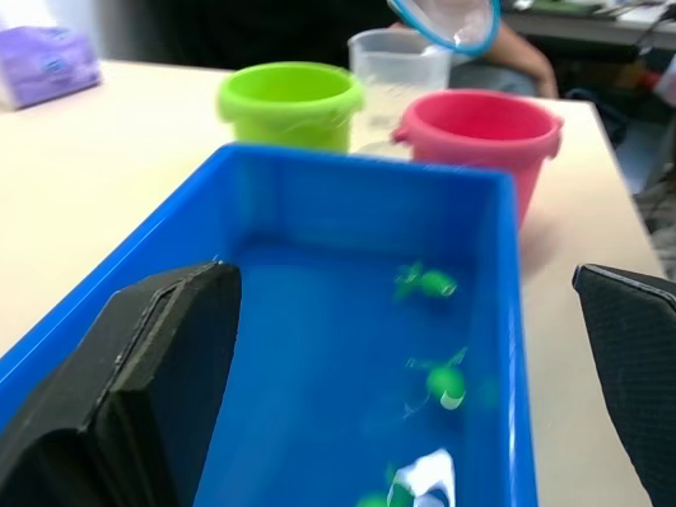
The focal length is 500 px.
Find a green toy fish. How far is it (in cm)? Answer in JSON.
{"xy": [434, 283], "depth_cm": 31.7}
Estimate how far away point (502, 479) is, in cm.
15.7
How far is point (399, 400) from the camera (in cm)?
25.3
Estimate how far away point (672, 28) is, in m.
1.010
